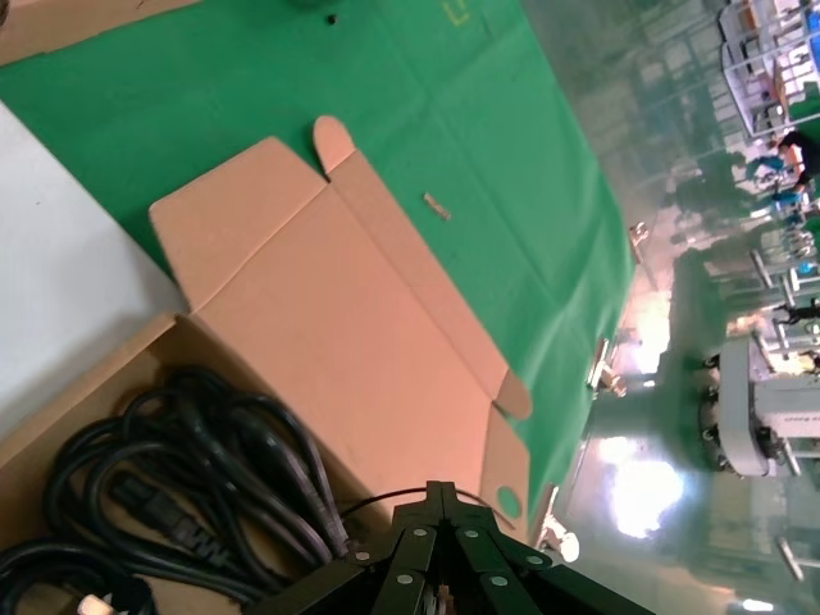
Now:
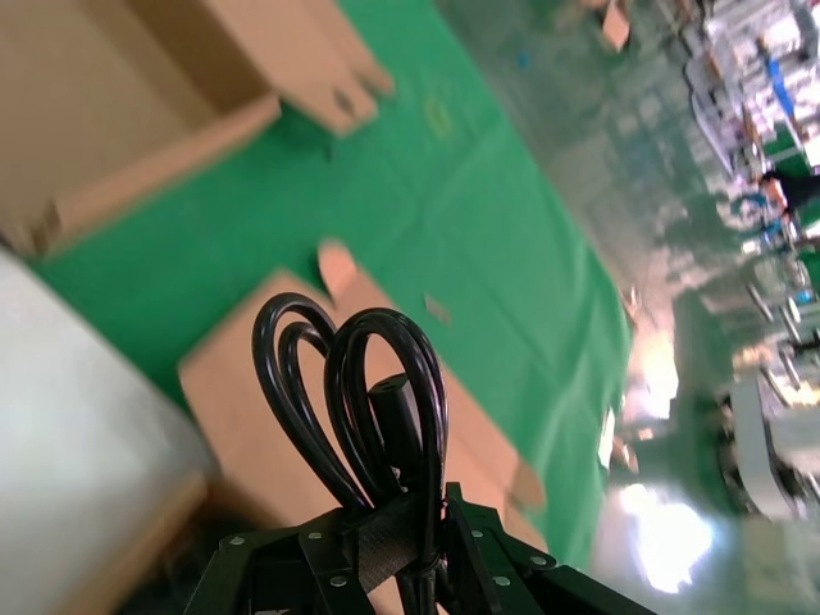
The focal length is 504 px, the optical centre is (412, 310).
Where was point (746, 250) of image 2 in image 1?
[755, 216]
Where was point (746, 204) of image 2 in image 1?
[762, 168]
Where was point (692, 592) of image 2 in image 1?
[657, 537]
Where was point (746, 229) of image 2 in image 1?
[758, 195]
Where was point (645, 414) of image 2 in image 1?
[633, 367]
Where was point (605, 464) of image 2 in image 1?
[593, 385]
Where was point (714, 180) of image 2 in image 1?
[733, 140]
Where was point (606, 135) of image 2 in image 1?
[629, 83]
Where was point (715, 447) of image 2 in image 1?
[698, 405]
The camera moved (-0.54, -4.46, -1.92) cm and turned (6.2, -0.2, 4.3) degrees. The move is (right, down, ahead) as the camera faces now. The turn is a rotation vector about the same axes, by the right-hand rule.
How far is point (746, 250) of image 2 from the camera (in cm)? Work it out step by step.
In image 1: (755, 216)
Lens distortion: small
Corrected for the turn = (755, 216) rotated by (-6.2, 0.2, -4.3) degrees = (746, 246)
Shift in y = 246 − 250 = -4 px, too small to triangulate
Depth ≈ 538.9 cm
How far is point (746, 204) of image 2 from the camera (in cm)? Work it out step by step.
In image 1: (762, 168)
Lens distortion: small
Corrected for the turn = (762, 168) rotated by (-6.2, 0.2, -4.3) degrees = (746, 200)
Shift in y = 200 − 204 = -4 px, too small to triangulate
Depth ≈ 573.3 cm
